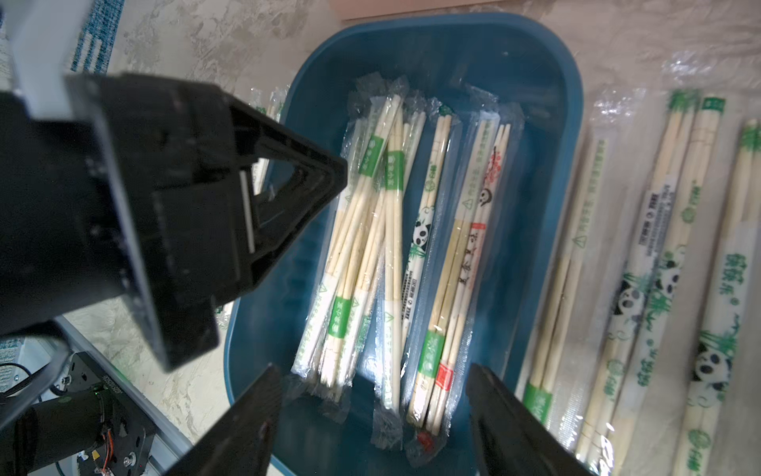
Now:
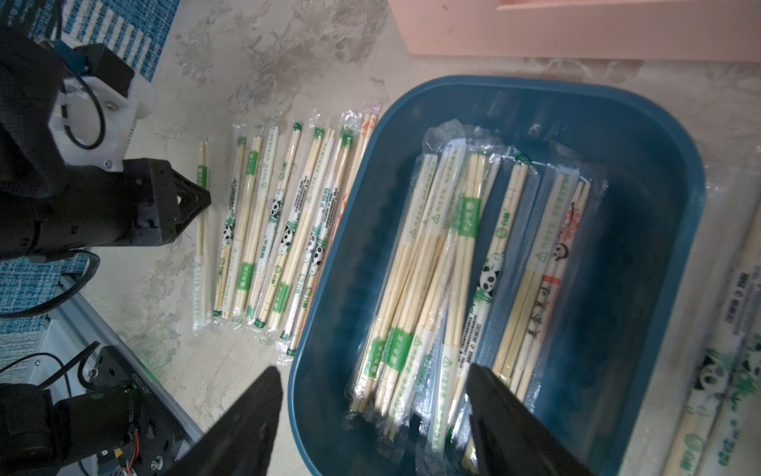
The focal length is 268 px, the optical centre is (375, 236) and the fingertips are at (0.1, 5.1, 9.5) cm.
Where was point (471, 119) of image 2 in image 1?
[390, 74]
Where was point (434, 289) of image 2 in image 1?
[369, 250]
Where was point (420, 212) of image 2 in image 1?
[353, 176]
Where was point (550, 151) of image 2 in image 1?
[470, 98]
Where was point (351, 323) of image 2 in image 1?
[297, 294]
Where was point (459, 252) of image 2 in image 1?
[391, 210]
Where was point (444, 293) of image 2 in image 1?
[380, 250]
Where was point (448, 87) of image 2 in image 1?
[357, 37]
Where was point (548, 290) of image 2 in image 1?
[475, 237]
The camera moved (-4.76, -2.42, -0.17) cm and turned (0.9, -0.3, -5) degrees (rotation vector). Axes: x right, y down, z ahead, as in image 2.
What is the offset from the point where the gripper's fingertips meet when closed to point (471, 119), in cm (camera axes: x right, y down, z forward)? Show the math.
Same point in image 1: (390, 74)
Lens distortion: small
With the camera's turn undone = (390, 74) rotated by (-0.9, 0.3, 5) degrees = (405, 82)
Shift in x = 405 - 471 = -66 px
Pixels from centre = 405 - 375 = 30 px
Depth = (focal length · move right - pixels from centre · move ahead) / shift = (268 · (-4.76) - 30 · (-0.17)) / (-66) = (-1275.68 - (-5.1)) / (-66) = -1270.58 / (-66) = 19.3 cm
Right of the camera ≈ 6.9 cm
Down from the camera ≈ -7.8 cm
Offset = (right, down, depth) - fingertips = (6.9, -7.8, 19.3) - (0.1, 5.1, 9.5) = (6.8, -12.9, 9.8) cm
Between the fingers? no
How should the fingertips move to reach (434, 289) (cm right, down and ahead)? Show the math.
Same point in image 1: (369, 250)
Lens distortion: small
With the camera's turn undone = (369, 250) rotated by (-0.9, 0.3, 5) degrees = (369, 254)
Shift in x = 369 - 434 = -65 px
Pixels from centre = 369 - 375 = -6 px
Depth = (focal length · move right - pixels from centre · move ahead) / shift = (268 · (-4.76) - (-6) · (-0.17)) / (-65) = (-1275.68 - 1.02) / (-65) = -1276.7 / (-65) = 19.6 cm
Right of the camera ≈ 4.4 cm
Down from the camera ≈ 3.7 cm
Offset = (right, down, depth) - fingertips = (4.4, 3.7, 19.6) - (0.1, 5.1, 9.5) = (4.3, -1.4, 10.1) cm
Between the fingers? no
